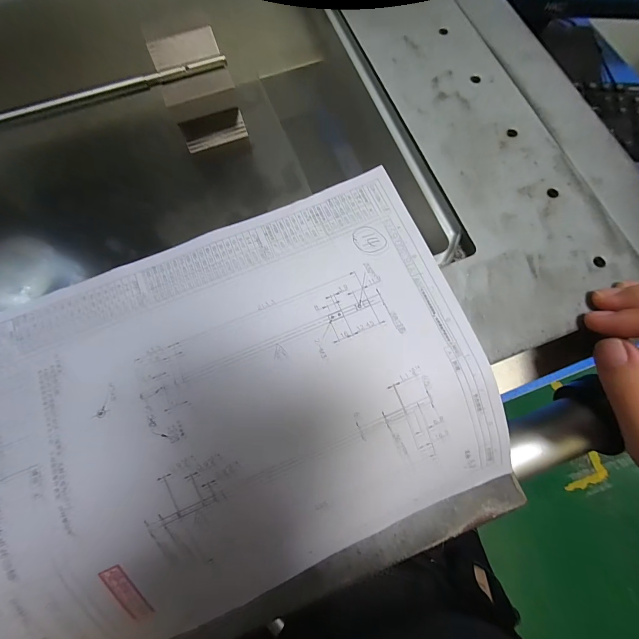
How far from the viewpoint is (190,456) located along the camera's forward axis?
0.15m

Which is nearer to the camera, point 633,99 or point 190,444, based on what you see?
point 190,444

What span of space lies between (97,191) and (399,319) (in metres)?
0.34

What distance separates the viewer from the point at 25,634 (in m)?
0.14

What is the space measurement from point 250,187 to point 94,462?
0.17 meters

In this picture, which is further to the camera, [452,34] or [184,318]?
[452,34]

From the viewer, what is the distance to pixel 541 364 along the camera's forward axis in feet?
0.65

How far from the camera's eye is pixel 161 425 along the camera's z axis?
0.15 meters

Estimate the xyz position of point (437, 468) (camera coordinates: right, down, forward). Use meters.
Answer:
(0.066, 0.084, 0.170)

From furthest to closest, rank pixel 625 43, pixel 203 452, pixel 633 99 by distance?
pixel 625 43 → pixel 633 99 → pixel 203 452

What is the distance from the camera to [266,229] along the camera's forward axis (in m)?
0.18

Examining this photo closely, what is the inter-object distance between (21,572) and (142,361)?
0.10 m

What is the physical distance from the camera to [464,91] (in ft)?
0.68

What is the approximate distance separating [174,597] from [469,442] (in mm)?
177

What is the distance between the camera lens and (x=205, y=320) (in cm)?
16.9

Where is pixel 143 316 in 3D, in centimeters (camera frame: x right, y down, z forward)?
(-9.8, -0.2, 16.9)

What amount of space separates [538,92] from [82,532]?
370 mm

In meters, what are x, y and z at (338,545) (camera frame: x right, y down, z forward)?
(0.011, 0.132, 0.176)

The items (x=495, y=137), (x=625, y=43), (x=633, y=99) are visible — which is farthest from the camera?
(x=625, y=43)

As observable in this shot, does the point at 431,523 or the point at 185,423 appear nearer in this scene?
the point at 185,423

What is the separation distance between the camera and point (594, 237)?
0.18 meters

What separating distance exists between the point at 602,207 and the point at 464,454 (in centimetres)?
17.3

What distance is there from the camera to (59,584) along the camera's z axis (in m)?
0.14
